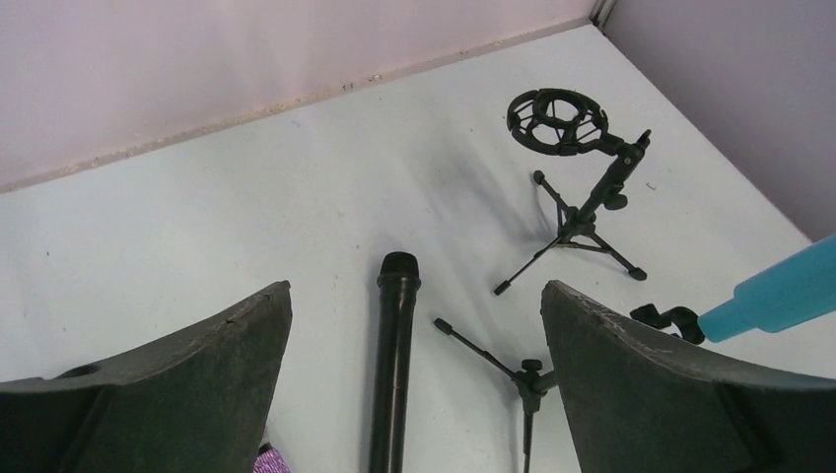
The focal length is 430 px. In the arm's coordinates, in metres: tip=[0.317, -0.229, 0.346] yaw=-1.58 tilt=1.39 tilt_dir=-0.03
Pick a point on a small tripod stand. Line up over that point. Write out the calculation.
Small tripod stand: pixel (538, 99)
Spot straight below the gripper: (395, 409)
Error right in the picture ≈ 0.131 m
Error up in the picture ≈ 0.263 m
Picture right, in the arm's axes = (cos(yaw), sin(yaw)) = (cos(-1.58), sin(-1.58)) = (-0.009, -1.000)
Picture up, in the arm's axes = (-sin(yaw), cos(yaw)) = (1.000, -0.009)
Move = error right × picture right + error up × picture up = 0.131 × (-0.009, -1.000) + 0.263 × (1.000, -0.009) = (0.262, -0.133) m
Goal = tip + move = (0.317, -0.229) + (0.262, -0.133) = (0.579, -0.362) m
Length of the move = √(0.262² + (-0.133)²) = 0.294 m
Already lined up (within 0.02 m)? 0.294 ≥ 0.02, so no
